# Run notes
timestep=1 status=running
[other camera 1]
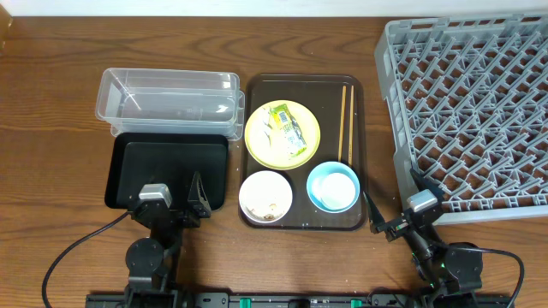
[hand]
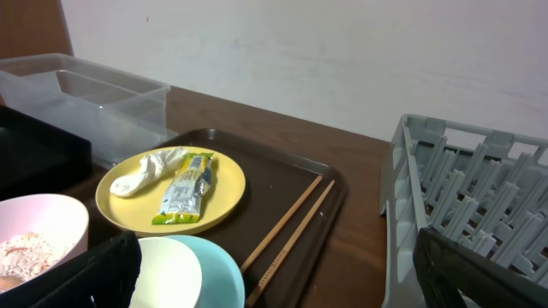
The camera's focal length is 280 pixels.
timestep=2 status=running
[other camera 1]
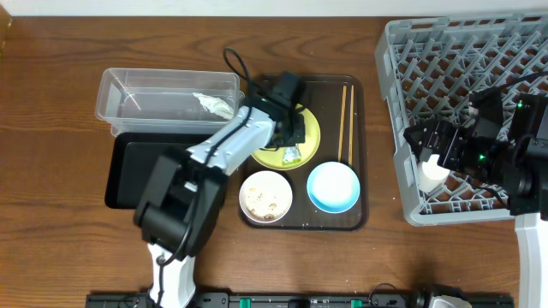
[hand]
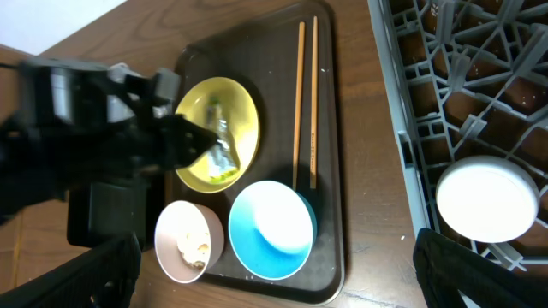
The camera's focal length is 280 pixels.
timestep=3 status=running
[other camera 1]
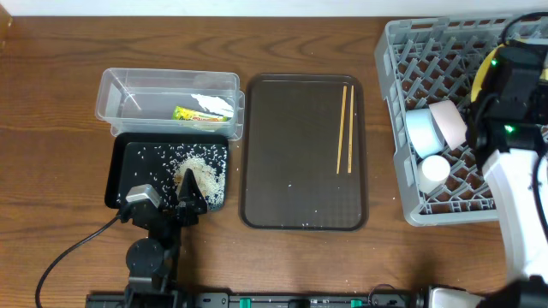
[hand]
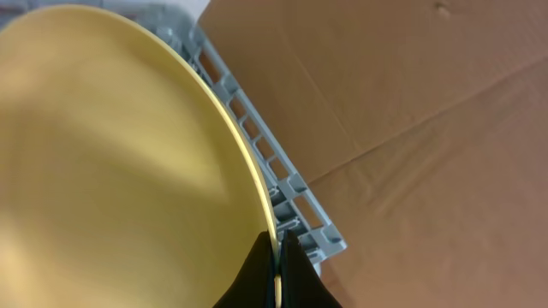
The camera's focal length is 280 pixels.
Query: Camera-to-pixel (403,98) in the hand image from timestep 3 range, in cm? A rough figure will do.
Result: Approx. 40 cm.
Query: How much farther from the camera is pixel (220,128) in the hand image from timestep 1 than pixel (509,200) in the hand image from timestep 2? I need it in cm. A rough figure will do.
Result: 38 cm.
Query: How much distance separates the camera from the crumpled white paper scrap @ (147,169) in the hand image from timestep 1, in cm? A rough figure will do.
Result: Approx. 36 cm.
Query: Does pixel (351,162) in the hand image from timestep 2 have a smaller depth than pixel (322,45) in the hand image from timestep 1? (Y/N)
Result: Y.
